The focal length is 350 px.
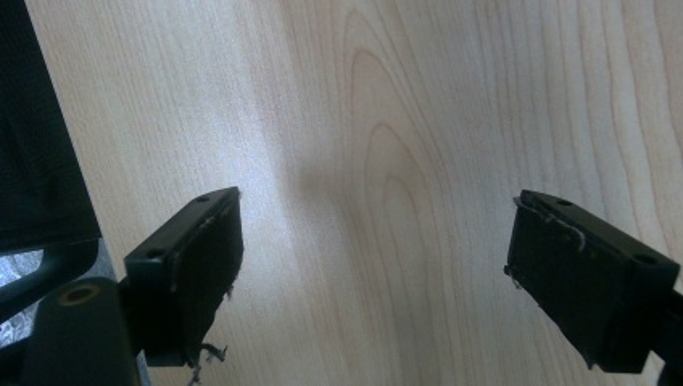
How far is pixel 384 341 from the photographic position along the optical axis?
152 mm

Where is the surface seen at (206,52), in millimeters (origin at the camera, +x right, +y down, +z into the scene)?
(-53, -55, 137)

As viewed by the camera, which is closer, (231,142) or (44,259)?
(231,142)

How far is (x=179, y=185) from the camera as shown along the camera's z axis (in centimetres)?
14.5

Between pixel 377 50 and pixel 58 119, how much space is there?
0.577 feet

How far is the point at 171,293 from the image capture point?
6.5 cm

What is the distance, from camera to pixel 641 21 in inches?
5.22

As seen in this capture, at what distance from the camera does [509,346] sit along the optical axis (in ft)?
0.50

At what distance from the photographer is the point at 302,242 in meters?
0.15

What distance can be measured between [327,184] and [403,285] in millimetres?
54

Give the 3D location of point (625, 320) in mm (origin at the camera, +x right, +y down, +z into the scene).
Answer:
(54, 24, 65)

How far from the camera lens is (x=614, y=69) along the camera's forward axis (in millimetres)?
135

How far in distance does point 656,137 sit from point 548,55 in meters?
0.06

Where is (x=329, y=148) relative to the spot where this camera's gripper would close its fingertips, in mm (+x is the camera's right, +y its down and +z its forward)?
(-13, -24, 29)

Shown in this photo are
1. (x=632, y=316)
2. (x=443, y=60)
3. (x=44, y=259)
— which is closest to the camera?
(x=632, y=316)

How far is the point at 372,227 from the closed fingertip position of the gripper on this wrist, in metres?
0.03

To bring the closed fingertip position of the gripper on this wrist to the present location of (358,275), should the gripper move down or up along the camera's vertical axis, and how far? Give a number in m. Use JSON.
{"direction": "down", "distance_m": 0.029}

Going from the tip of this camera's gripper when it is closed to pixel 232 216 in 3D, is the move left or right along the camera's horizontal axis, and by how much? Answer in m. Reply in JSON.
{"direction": "left", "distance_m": 0.037}

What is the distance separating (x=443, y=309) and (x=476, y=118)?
0.08 meters

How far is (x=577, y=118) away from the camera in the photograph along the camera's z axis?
0.14m

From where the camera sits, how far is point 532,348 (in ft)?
0.50

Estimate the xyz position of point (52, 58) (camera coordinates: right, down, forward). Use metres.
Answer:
(-0.116, -0.054, 0.139)

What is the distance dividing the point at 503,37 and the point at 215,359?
0.18 metres

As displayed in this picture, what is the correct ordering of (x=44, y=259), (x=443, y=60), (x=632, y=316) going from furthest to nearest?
(x=44, y=259), (x=443, y=60), (x=632, y=316)

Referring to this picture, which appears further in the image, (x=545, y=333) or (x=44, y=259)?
(x=44, y=259)

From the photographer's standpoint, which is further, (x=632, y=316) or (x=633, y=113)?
(x=633, y=113)

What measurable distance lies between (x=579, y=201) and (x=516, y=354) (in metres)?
0.07
